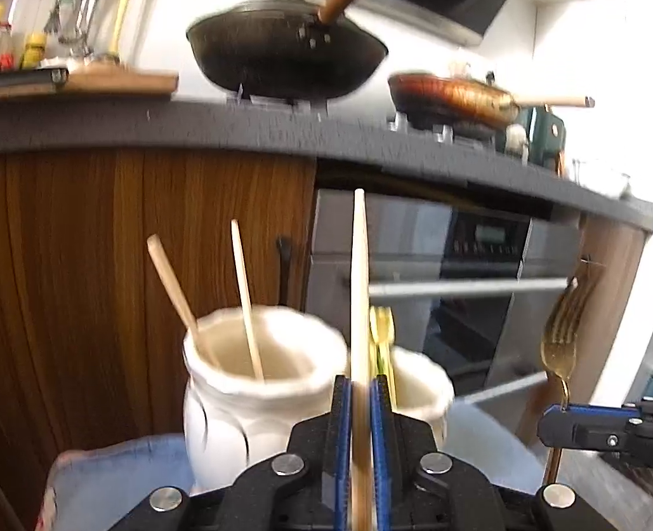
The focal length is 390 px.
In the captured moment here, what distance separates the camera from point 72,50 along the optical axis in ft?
2.051

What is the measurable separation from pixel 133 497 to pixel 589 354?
43.82 inches

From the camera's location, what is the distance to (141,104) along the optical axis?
0.303m

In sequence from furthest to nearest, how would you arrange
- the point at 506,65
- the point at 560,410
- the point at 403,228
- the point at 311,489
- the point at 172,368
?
the point at 506,65 → the point at 403,228 → the point at 172,368 → the point at 560,410 → the point at 311,489

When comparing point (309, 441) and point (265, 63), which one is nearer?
point (309, 441)

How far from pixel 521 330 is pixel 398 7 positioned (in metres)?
0.881

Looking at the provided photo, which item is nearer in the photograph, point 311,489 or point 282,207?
point 311,489

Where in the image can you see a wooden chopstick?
(360, 285)

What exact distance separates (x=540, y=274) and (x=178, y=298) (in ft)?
2.187

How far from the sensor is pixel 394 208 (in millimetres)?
480

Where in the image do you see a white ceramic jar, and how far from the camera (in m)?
(260,387), 0.162 m

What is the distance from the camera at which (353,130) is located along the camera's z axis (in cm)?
39.4

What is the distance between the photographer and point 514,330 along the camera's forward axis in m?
0.673

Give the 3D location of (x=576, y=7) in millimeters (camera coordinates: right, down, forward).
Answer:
(866, -965, 964)

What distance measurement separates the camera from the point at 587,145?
102.6 cm

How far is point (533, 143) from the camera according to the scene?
105.1 cm

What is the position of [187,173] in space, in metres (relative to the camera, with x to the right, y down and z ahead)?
(-0.139, -0.093, 0.366)

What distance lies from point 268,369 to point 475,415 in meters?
0.279

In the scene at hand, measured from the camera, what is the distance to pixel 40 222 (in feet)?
1.024
